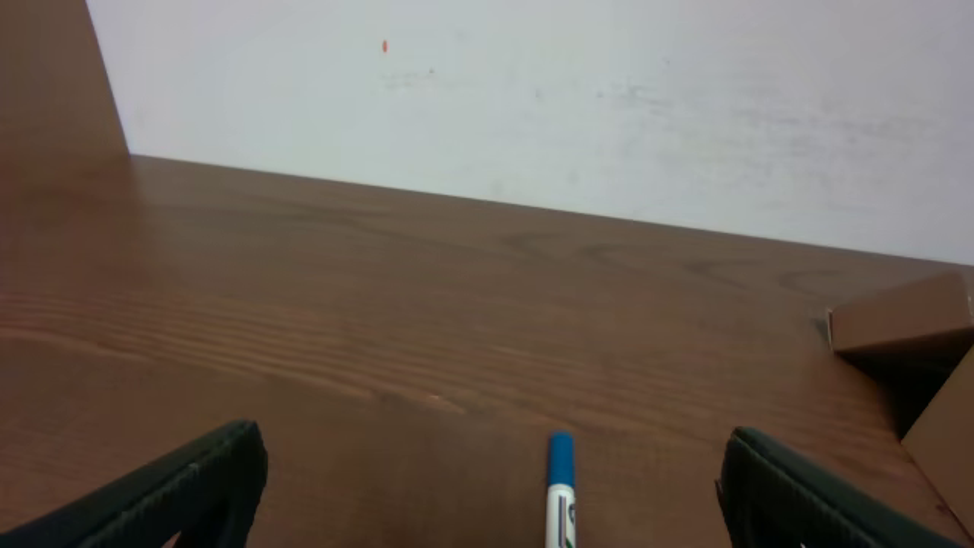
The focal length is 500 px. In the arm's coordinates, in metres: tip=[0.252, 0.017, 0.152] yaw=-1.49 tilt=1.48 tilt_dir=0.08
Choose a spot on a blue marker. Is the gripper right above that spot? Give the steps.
Blue marker: at (559, 510)
Going straight down, the gripper lands: below the image
Error right in the image ≈ 0.049 m
Error up in the image ≈ 0.088 m
Image right, in the arm's axes = (cos(yaw), sin(yaw)) = (cos(-1.49), sin(-1.49)) = (0.081, -0.997)
Image up, in the arm's axes = (-sin(yaw), cos(yaw)) = (0.997, 0.081)
Move = error right × image right + error up × image up = 0.049 × (0.081, -0.997) + 0.088 × (0.997, 0.081) = (0.092, -0.042) m
Target = tip + move = (0.252, 0.017) + (0.092, -0.042) = (0.344, -0.025) m
Distance to move = √(0.092² + (-0.042)²) = 0.101 m
Lined up (within 0.02 m)? 0.101 ≥ 0.02, so no
